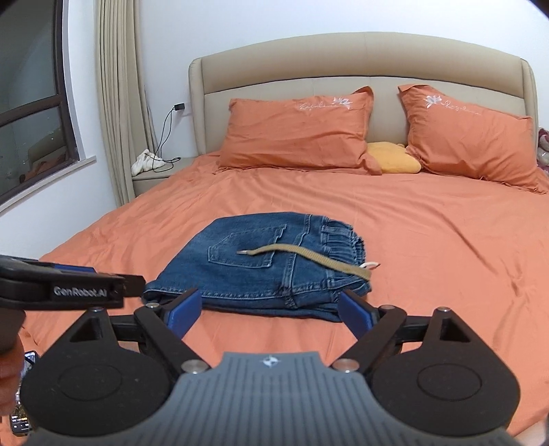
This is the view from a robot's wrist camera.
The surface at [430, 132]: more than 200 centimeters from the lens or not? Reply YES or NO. NO.
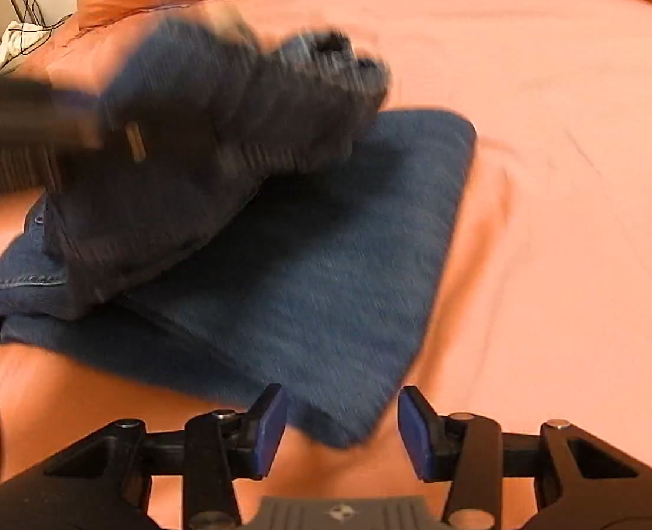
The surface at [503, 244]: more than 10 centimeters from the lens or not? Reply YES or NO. YES.
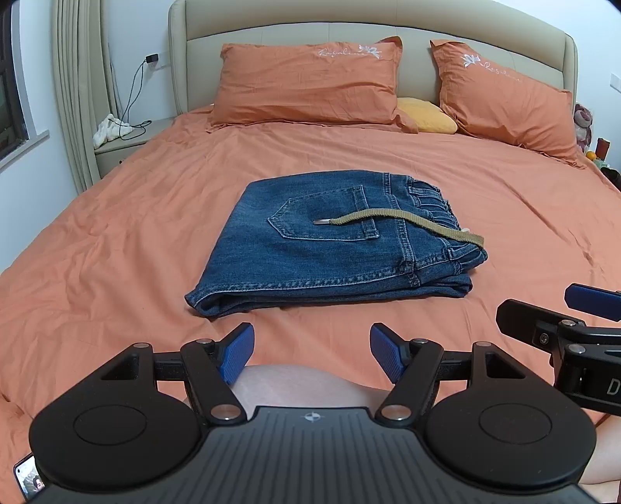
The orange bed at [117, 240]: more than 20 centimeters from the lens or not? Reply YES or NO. YES.
